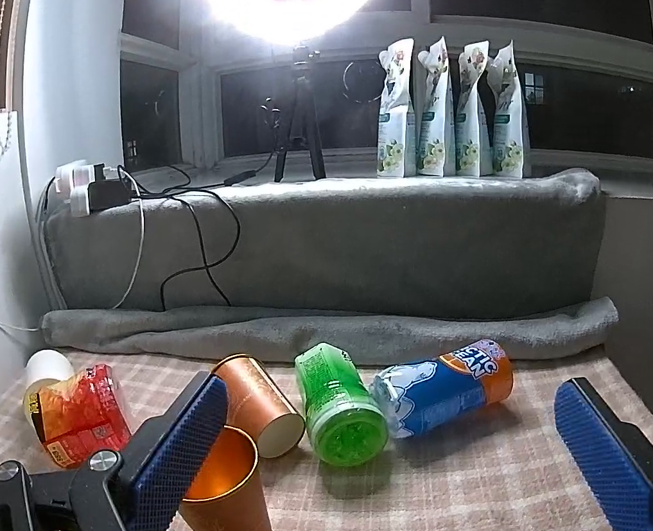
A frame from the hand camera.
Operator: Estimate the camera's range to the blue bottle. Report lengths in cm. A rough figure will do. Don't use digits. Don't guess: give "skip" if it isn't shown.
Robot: thirty-one centimetres
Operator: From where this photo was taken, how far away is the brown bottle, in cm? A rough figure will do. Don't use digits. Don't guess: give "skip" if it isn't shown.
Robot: skip
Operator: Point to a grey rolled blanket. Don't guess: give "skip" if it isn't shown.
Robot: (322,326)
